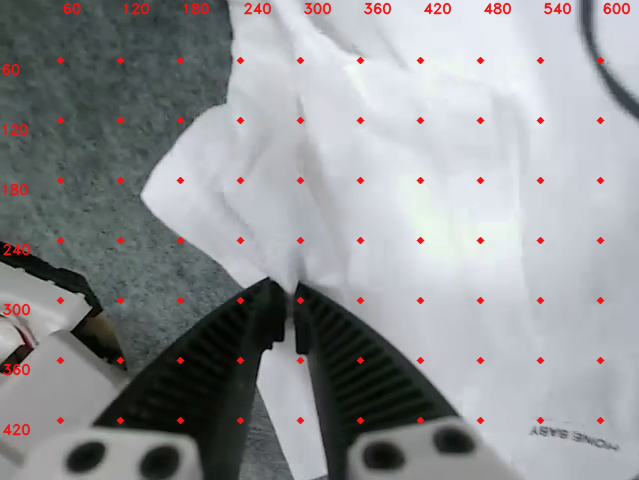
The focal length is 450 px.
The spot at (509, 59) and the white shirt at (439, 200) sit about 42 mm from each other.
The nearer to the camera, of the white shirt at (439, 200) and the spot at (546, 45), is the spot at (546, 45).
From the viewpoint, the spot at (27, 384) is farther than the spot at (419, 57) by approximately 62 mm.
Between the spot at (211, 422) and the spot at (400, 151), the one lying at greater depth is the spot at (400, 151).
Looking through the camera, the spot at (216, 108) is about 139 mm away.
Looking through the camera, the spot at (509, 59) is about 113 mm away.
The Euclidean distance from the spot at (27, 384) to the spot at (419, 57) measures 186 mm.
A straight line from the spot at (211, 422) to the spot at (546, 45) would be 112 mm long.
